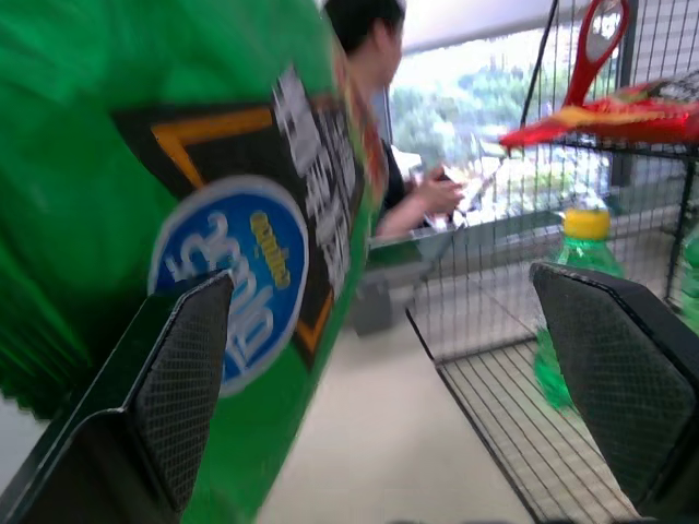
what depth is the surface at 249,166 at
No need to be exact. Depth: 11 centimeters.
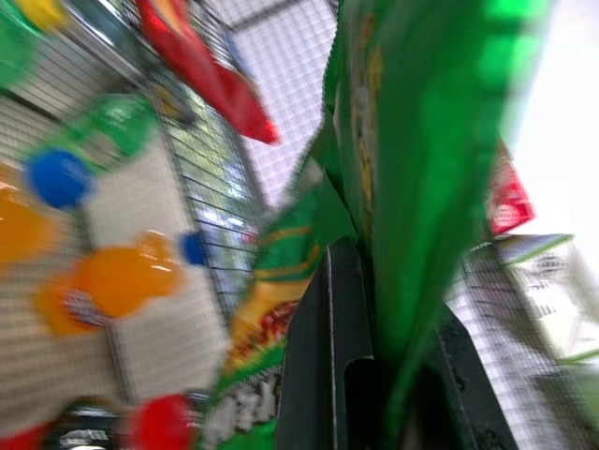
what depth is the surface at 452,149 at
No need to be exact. Depth: 6 centimeters.
